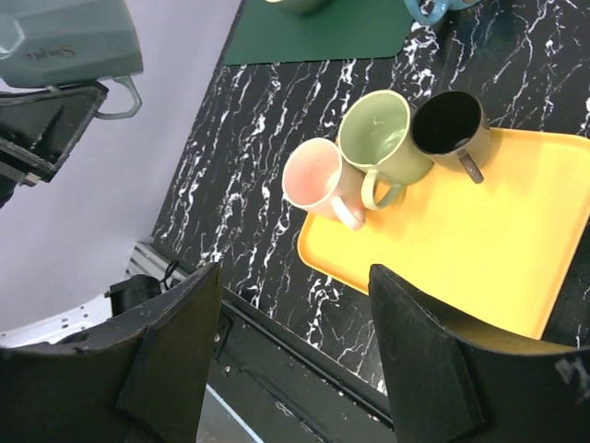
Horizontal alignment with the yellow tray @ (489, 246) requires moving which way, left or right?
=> right
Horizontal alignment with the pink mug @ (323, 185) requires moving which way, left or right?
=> right
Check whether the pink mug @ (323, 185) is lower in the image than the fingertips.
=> no
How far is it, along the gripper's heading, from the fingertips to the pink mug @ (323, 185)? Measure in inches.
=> 11
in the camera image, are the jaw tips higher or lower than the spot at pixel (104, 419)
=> higher
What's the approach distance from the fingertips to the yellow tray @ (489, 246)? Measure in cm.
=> 14
